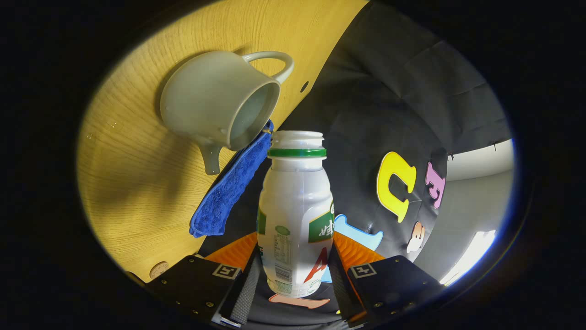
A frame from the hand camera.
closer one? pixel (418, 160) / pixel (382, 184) pixel (382, 184)
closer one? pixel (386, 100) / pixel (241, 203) pixel (241, 203)
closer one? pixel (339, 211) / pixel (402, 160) pixel (339, 211)
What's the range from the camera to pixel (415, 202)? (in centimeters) 57.4
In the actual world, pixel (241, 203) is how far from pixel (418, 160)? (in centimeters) 93.5
